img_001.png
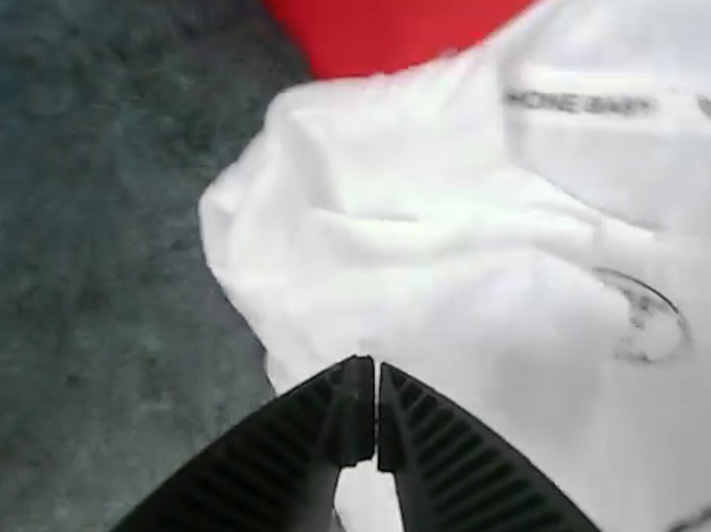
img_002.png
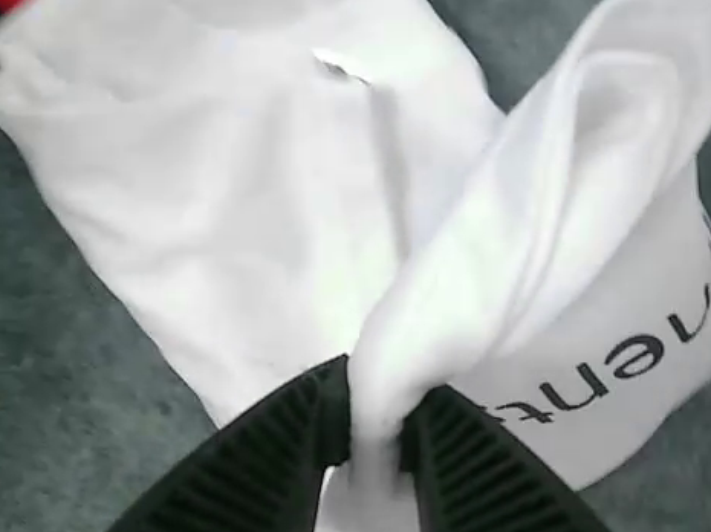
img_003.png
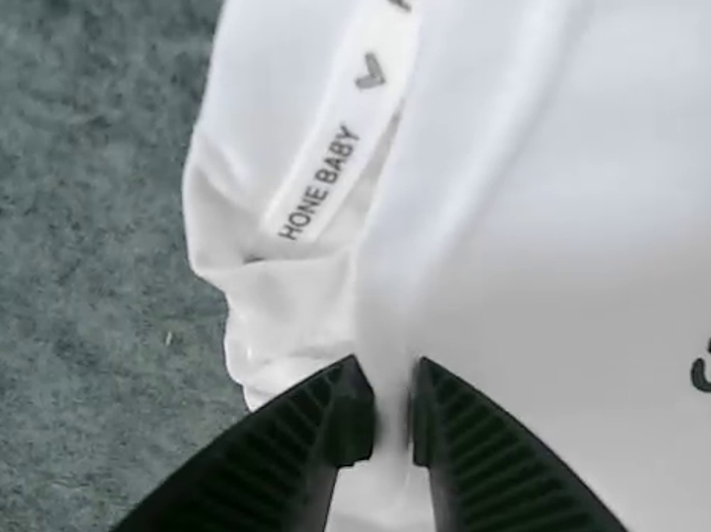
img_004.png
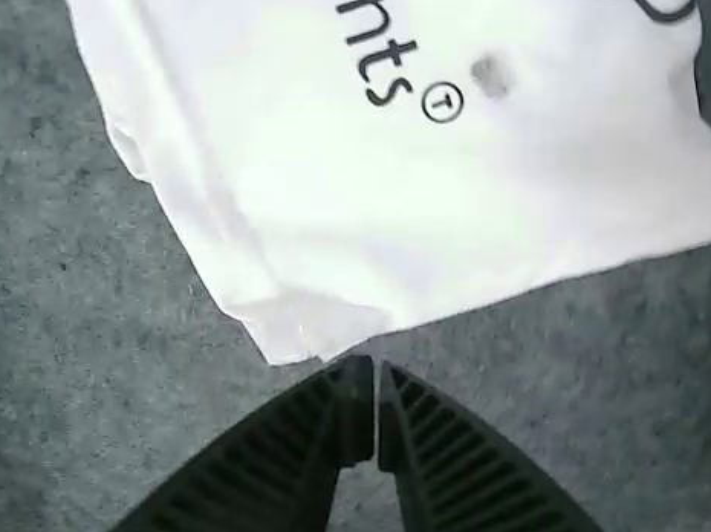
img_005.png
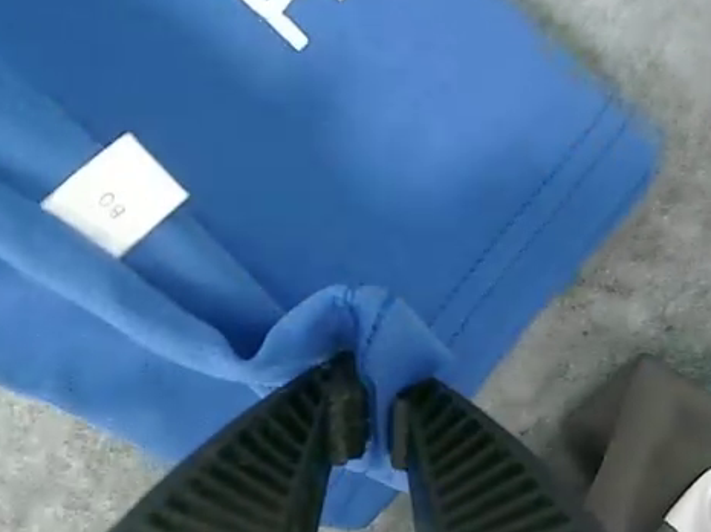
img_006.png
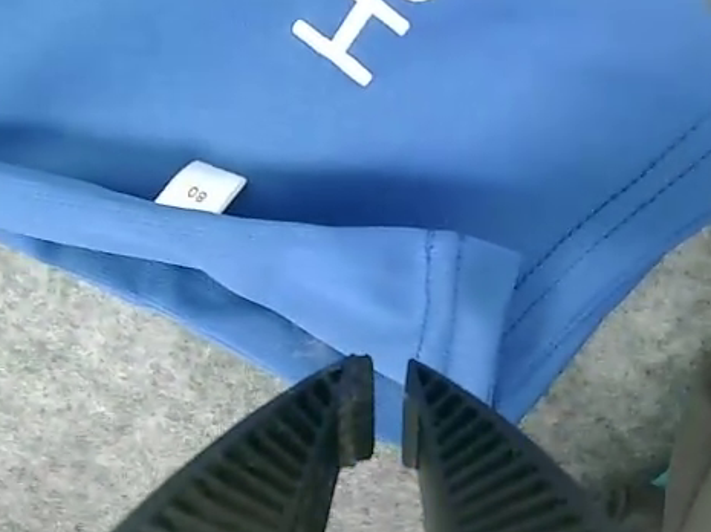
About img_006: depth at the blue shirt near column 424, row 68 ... 6.0 in.
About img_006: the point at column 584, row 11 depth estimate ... 5.5 in.
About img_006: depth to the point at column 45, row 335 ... 8.2 in.
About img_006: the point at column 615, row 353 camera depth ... 7.3 in.
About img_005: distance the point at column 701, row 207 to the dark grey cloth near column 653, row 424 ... 2.3 in.
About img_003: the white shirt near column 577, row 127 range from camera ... 4.3 in.
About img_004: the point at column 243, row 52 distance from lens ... 8.4 in.
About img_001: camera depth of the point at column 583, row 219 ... 5.1 in.
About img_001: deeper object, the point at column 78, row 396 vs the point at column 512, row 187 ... The point at column 78, row 396.
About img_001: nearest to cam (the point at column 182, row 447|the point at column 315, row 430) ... The point at column 315, row 430.
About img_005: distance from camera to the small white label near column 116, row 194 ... 6.5 in.
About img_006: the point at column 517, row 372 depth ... 6.8 in.
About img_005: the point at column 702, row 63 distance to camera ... 6.5 in.
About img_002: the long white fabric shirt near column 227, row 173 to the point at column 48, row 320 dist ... 2.7 in.
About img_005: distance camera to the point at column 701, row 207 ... 7.0 in.
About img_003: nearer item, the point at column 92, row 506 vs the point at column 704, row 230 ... The point at column 704, row 230.
